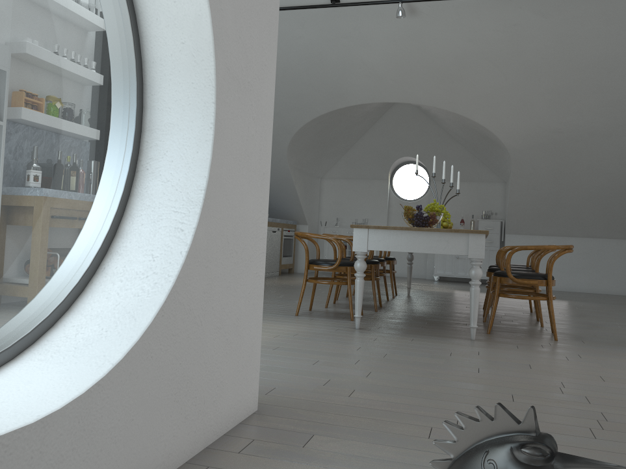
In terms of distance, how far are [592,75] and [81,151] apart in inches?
1272

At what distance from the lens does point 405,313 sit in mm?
5551

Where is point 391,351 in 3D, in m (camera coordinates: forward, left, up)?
(3.62, -0.49, -0.73)

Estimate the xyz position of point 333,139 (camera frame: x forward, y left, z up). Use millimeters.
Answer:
(10022, -364, 1653)

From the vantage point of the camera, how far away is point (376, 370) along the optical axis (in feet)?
10.0

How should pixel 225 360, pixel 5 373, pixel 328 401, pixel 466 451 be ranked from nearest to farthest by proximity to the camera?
pixel 466 451
pixel 5 373
pixel 225 360
pixel 328 401

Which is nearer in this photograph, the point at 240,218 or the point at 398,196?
the point at 240,218

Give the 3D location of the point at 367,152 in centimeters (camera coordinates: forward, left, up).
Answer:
(1080, -103, 155)

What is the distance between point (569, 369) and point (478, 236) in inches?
45.5

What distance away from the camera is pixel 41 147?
33.6 metres

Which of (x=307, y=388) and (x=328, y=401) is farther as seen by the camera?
(x=307, y=388)

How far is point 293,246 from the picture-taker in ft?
34.8

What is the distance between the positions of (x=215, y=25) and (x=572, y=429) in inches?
77.3

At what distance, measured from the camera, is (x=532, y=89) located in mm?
7442

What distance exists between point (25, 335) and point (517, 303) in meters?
6.60

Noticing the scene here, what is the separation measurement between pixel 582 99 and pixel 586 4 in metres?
1.38

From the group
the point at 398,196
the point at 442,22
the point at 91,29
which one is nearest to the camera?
the point at 442,22

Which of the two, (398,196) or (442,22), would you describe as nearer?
(442,22)

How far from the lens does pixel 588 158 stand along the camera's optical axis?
816 centimetres

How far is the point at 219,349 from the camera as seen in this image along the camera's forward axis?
192 centimetres

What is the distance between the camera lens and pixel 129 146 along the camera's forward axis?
184cm

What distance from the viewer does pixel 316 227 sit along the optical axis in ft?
37.5

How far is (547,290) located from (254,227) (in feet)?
11.1
